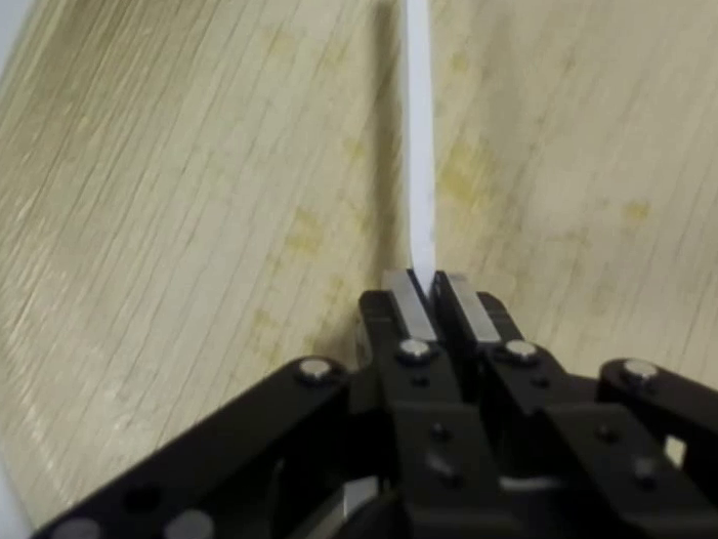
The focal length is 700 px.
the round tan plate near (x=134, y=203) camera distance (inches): 7
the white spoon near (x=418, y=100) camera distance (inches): 7
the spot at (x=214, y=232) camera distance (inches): 7
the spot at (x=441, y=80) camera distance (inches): 7
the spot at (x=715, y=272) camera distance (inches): 7
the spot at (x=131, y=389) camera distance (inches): 7
